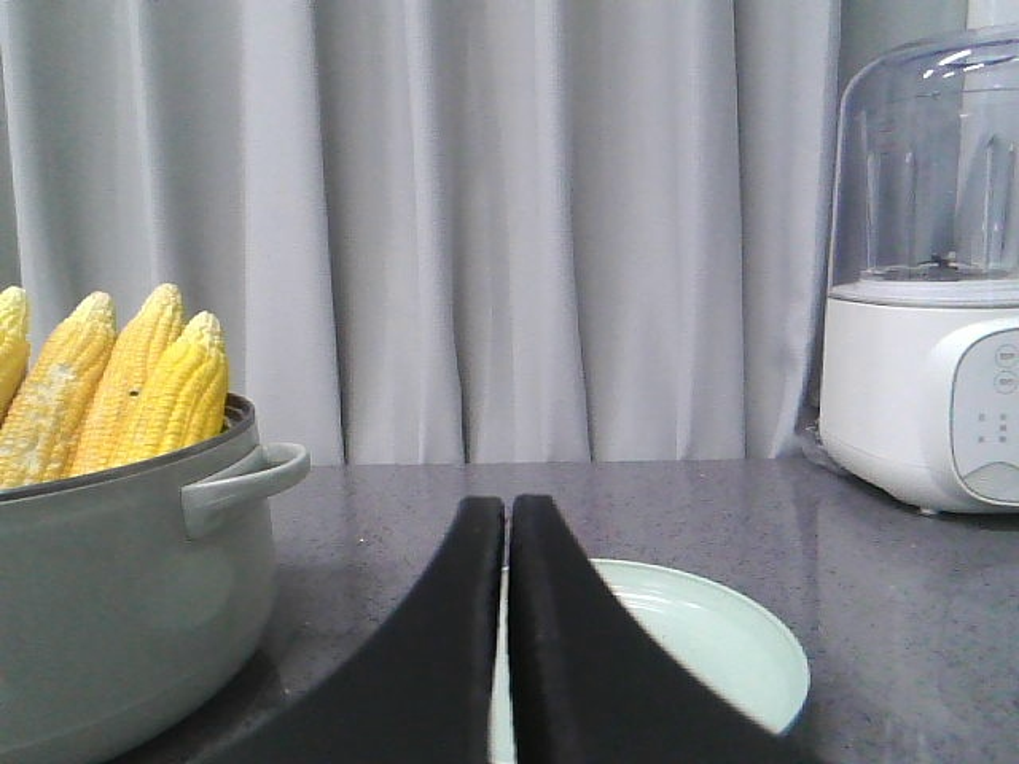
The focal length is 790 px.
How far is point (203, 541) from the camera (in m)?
0.357
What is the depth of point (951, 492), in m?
0.595
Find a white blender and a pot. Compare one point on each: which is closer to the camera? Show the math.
White blender: pixel (921, 311), depth ~ 60.0 cm
Pot: pixel (139, 565), depth ~ 32.9 cm
Depths: 32.9 < 60.0
Closer to the camera: pot
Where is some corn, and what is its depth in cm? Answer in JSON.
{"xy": [54, 393], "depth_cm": 45.4}
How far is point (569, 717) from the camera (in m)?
0.066
